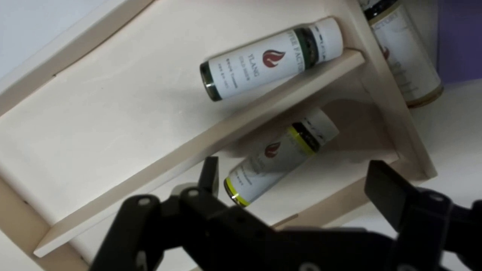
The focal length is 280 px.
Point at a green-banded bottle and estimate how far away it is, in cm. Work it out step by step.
Location: (260, 62)
Edges: (204, 85), (340, 33)
Size in the image = √((340 − 204)² + (85 − 33)²) = 146 px
Real size ≈ 7.7 cm
Depth = focal length × real size ÷ size in the image = 280 × 7.7 ÷ 146 = 14.8 cm
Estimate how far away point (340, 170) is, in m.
0.191
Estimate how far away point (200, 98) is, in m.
0.175
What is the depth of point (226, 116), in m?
0.179
